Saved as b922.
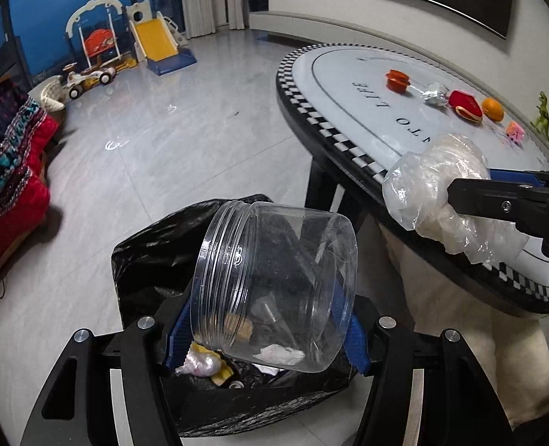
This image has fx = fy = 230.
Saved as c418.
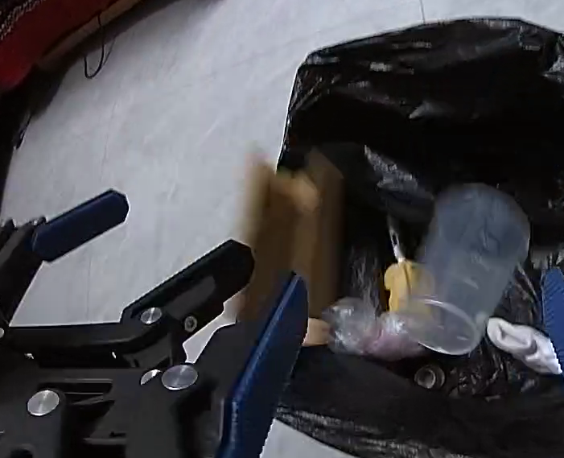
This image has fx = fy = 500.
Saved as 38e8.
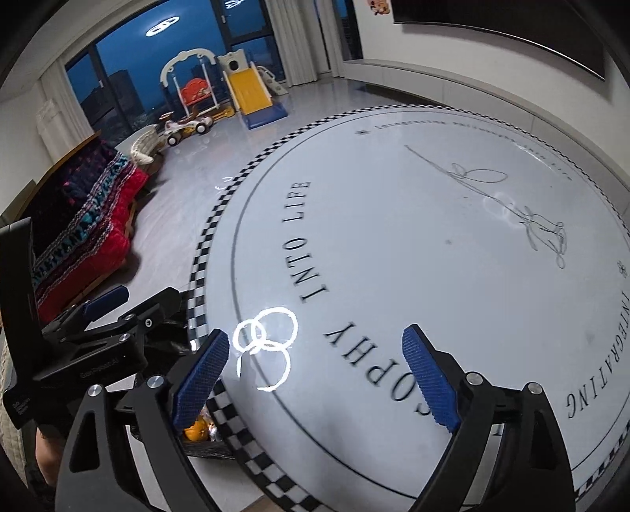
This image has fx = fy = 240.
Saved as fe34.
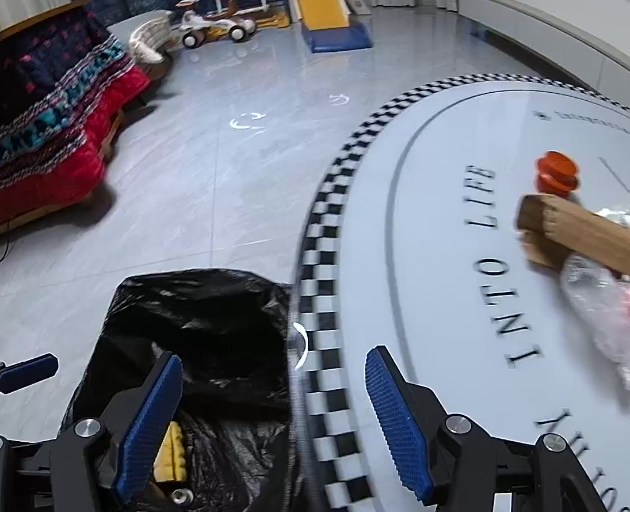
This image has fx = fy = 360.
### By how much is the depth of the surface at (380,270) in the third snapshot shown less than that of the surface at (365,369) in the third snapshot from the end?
9.5 inches

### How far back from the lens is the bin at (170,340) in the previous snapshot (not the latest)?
20.2 inches

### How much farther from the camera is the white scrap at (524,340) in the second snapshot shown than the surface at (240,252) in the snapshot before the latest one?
7.0 inches

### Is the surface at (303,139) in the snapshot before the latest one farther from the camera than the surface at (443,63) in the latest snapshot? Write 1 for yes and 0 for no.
0

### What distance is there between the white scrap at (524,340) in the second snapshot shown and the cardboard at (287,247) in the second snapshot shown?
11.5 inches

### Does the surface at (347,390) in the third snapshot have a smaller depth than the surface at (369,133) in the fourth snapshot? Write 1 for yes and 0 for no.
1

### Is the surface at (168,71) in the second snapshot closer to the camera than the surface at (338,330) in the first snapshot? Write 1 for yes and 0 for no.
0

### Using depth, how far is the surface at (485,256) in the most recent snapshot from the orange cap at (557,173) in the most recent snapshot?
4.2 inches

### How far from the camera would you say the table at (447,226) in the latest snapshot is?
9.5 inches

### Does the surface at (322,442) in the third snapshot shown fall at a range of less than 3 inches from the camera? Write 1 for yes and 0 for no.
0

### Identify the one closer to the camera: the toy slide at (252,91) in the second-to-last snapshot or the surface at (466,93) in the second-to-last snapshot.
The surface at (466,93) in the second-to-last snapshot

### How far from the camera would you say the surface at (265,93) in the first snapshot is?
45.0 inches

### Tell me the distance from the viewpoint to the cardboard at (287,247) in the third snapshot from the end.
11.5 inches

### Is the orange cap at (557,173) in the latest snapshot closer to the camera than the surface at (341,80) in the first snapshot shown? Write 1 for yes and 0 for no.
1

